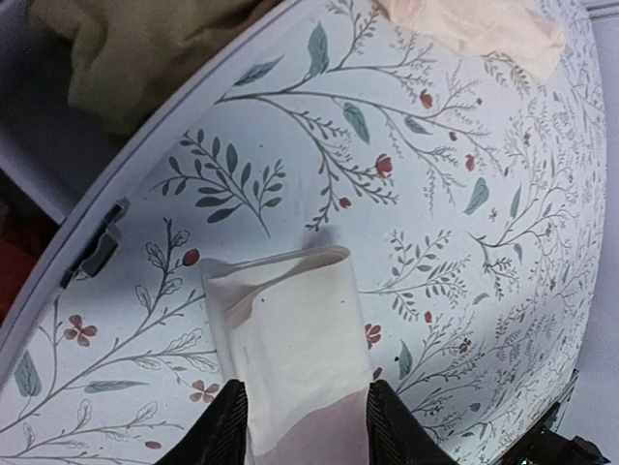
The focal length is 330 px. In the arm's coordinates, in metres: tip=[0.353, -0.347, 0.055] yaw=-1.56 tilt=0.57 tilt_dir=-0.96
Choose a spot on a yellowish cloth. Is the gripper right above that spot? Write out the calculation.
Yellowish cloth: at (471, 28)
Where the gripper would land: (259, 340)
Gap right in the image ≈ 0.122 m
Gap up in the image ≈ 0.157 m
Image right, in the arm's axes = (cos(yaw), sin(yaw)) = (cos(-1.56), sin(-1.56)) = (0.011, -1.000)
Image up, in the arm's axes = (-sin(yaw), cos(yaw)) = (1.000, 0.011)
Move = gap right · image right + gap up · image up = 0.122 · (0.011, -1.000) + 0.157 · (1.000, 0.011) = (0.158, -0.120) m
New position = tip + move = (0.353, -0.347) + (0.158, -0.120) = (0.511, -0.467) m
Length of the move = √(0.158² + (-0.120)²) = 0.198 m
Lined up (within 0.02 m)? 0.198 ≥ 0.02, so no
